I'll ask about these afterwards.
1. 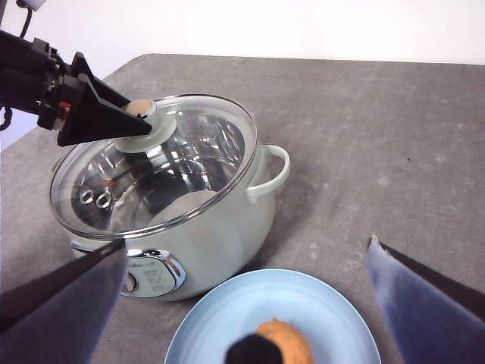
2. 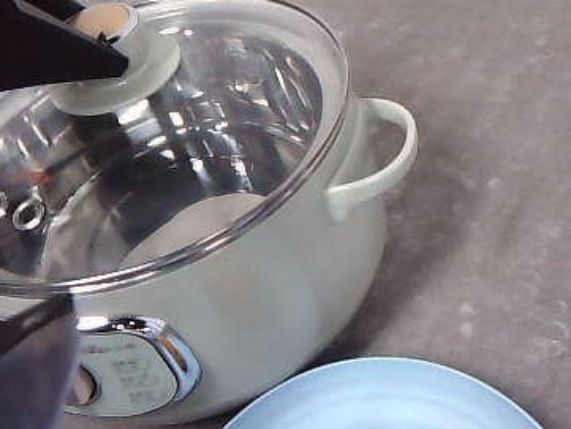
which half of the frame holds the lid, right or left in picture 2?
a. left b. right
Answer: a. left
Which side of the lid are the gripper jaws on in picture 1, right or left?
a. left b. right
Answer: b. right
